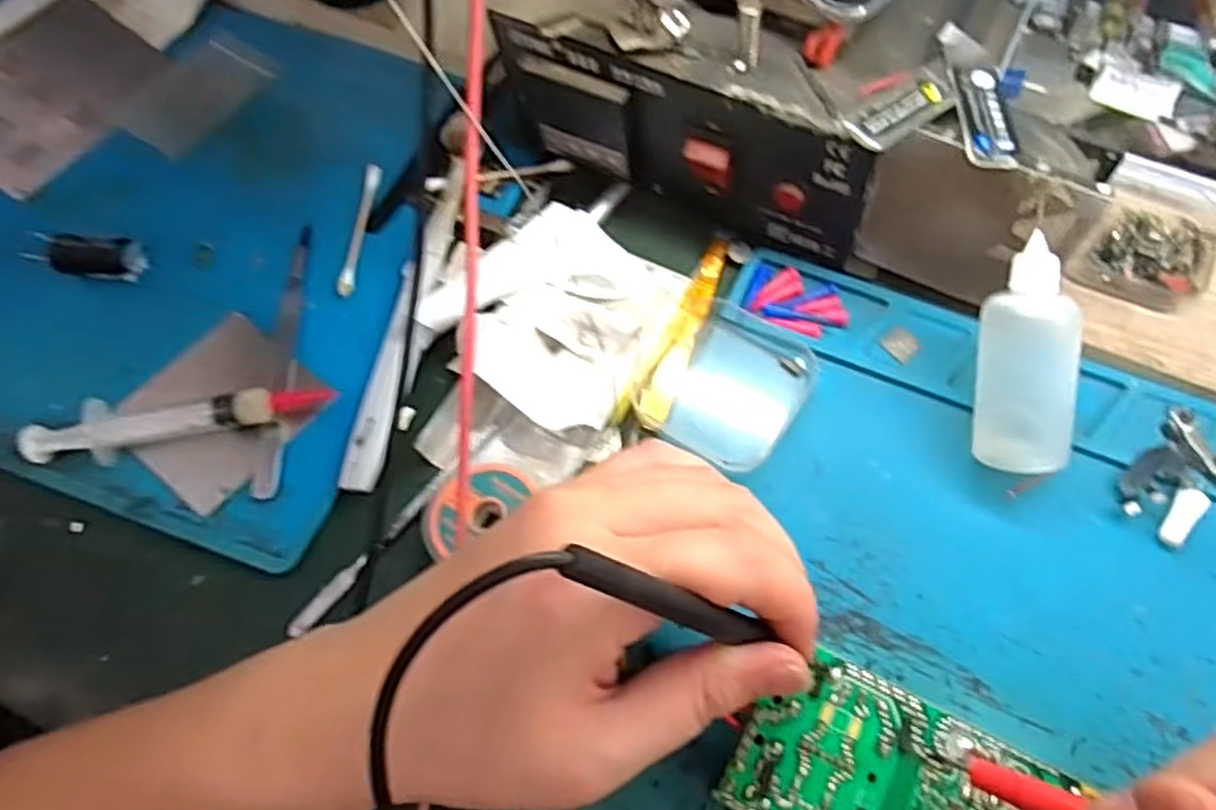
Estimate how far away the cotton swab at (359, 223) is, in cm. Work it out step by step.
Endpoints: (374, 164), (343, 297)
Real span ≈ 6.3 cm
Span in pixels = sqrt((374 - 343)^2 + (297 - 164)^2) = 137 px
Focal length ≈ 780 px
Depth = focal length * real span / span in pixels = 780 * 6.3 / 137 = 35.9 cm
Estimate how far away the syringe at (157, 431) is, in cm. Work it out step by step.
Endpoints: (15, 449), (336, 395)
Real span ≈ 13.0 cm
Span in pixels = sqrt((336 - 15)^2 + (449 - 395)^2) = 326 px
Depth = focal length * real span / span in pixels = 780 * 13.0 / 326 = 31.1 cm
